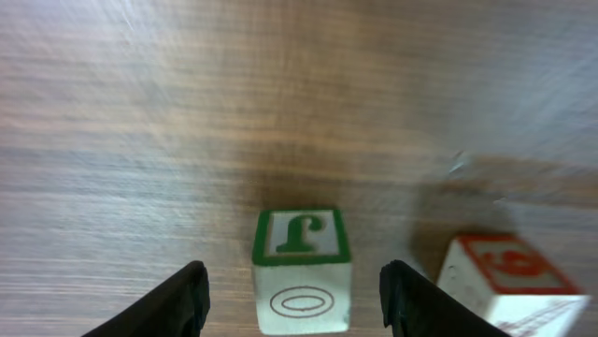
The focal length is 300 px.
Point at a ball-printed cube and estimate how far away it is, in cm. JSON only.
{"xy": [302, 256], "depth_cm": 9.0}
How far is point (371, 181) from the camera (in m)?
0.11
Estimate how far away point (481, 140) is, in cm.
10.3
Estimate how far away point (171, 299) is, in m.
0.07
